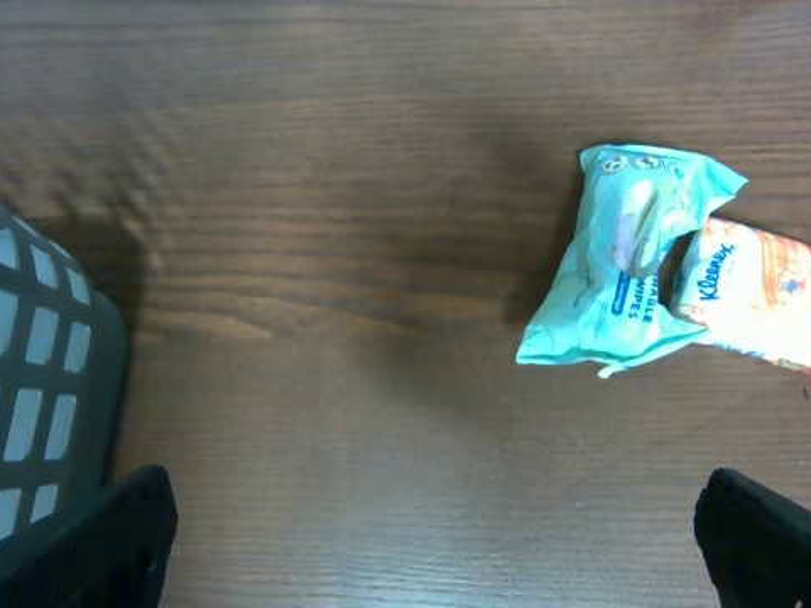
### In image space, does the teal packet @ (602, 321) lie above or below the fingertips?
above

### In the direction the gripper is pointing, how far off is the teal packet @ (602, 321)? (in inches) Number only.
5.1

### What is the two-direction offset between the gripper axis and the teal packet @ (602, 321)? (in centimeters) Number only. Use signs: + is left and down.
(-7.1, 3.3)

